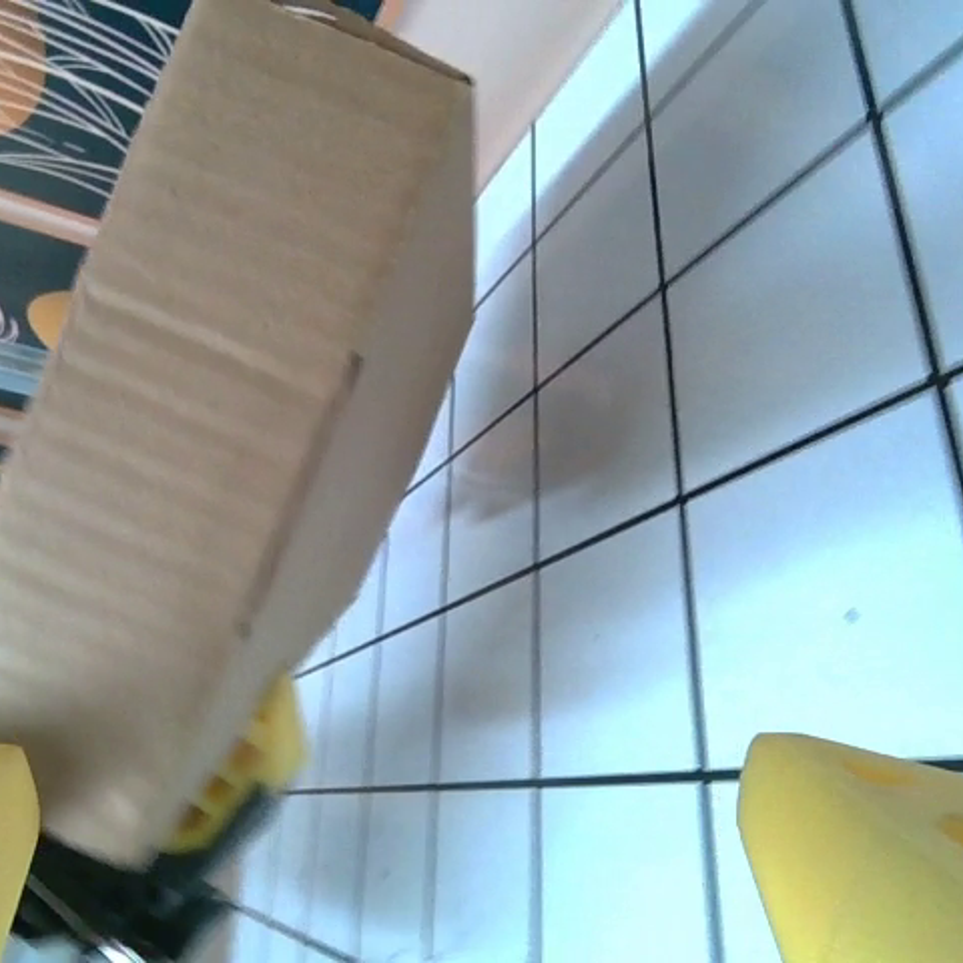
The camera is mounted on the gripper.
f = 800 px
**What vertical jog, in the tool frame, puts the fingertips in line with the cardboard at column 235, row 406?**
Up 0.022 meters.

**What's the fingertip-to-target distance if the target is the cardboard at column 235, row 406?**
0.075 meters.

